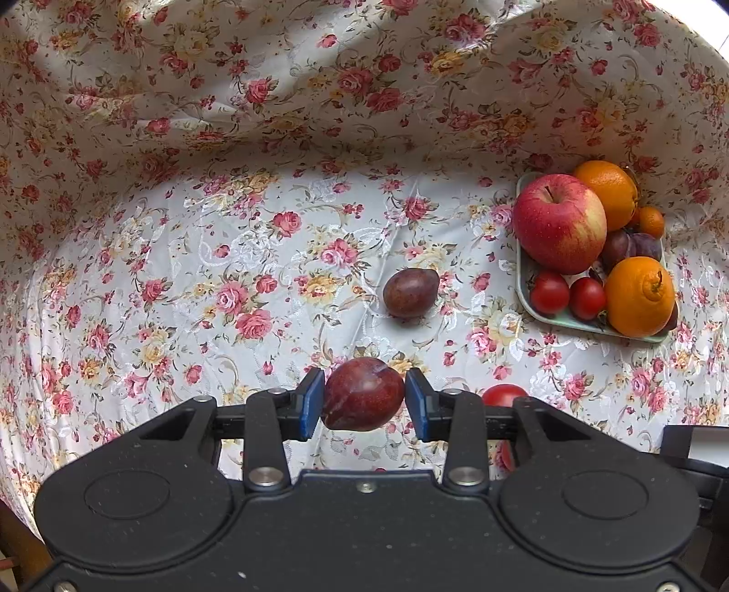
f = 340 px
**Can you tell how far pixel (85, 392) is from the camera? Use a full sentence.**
Measured from the camera, pixel (85, 392) is 22.6 centimeters away.

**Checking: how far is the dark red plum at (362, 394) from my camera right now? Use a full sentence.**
The estimated depth of the dark red plum at (362, 394) from the camera is 13.1 centimeters.

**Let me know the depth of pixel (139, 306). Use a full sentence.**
Pixel (139, 306) has a depth from the camera of 25.4 centimeters.

